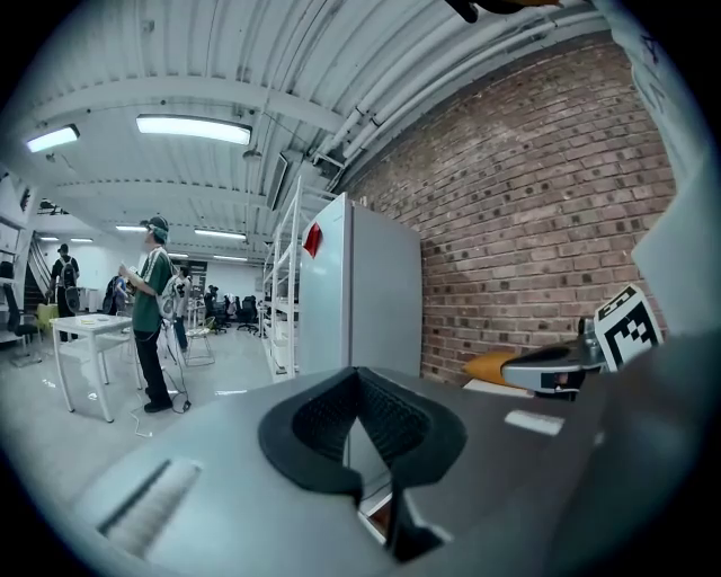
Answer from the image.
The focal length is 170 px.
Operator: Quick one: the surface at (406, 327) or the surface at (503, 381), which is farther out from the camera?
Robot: From the camera's viewpoint, the farther of the surface at (503, 381) and the surface at (406, 327) is the surface at (406, 327).
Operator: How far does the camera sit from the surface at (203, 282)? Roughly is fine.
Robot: From where the picture was taken, the surface at (203, 282) is about 400 centimetres away.
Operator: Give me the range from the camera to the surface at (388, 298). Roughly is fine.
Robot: The camera is separated from the surface at (388, 298) by 75 centimetres.
